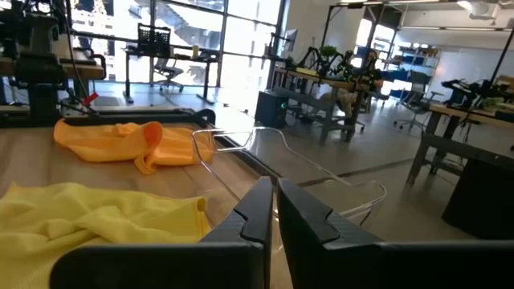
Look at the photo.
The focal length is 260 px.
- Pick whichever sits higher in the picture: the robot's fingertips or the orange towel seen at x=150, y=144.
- In the picture, the orange towel seen at x=150, y=144 appears higher than the robot's fingertips.
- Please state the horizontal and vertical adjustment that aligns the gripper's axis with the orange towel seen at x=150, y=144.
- Go 209 millimeters left and 118 millimeters down.
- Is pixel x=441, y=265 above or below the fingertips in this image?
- In the image, pixel x=441, y=265 is below the fingertips.
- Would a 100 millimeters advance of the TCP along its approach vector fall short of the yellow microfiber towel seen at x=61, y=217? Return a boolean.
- True
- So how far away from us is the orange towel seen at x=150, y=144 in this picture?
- 494 millimeters from the camera.
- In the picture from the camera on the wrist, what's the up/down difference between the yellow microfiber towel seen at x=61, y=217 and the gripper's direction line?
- A correction of 150 millimeters down.
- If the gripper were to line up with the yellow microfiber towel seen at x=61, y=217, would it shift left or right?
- Left!
